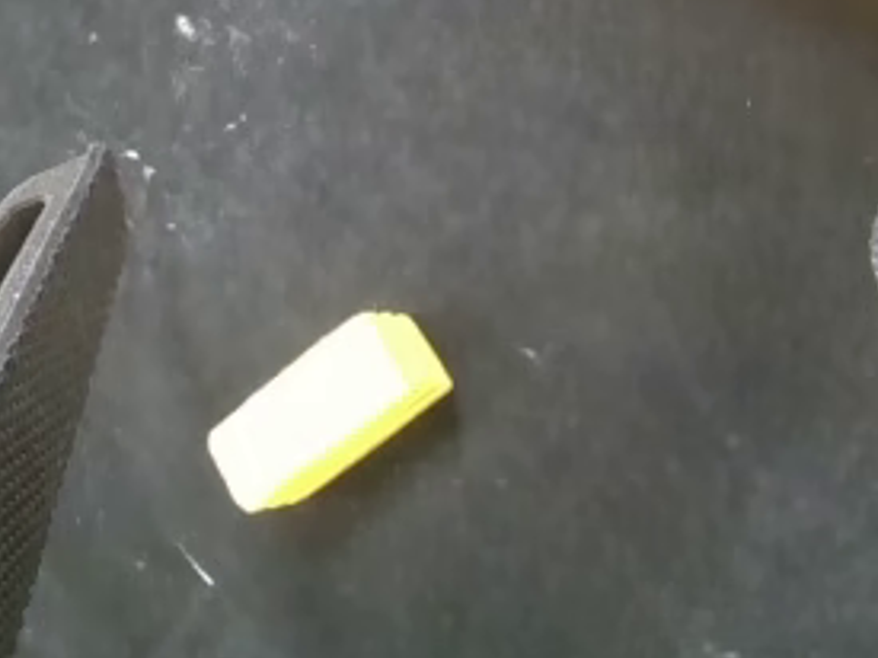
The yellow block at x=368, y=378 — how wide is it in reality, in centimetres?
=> 3.3 centimetres wide.
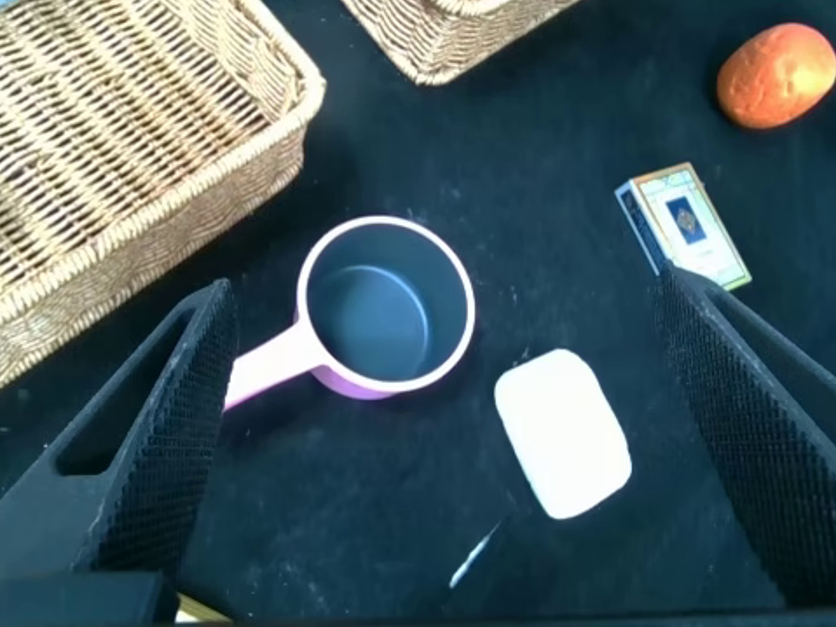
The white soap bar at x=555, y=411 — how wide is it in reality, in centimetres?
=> 5.9 centimetres wide.
